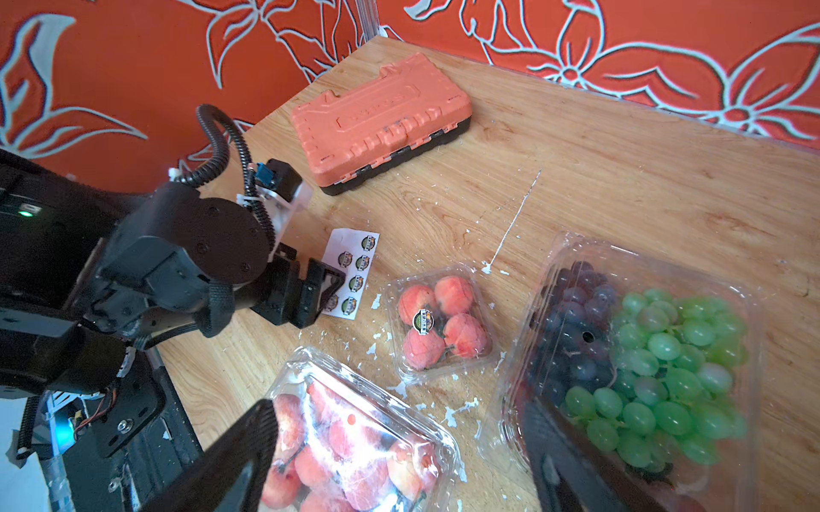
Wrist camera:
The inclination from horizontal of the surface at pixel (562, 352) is 14°.
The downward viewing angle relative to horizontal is 57°.
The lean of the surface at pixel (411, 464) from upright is 62°.
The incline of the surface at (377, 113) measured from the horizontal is 1°.
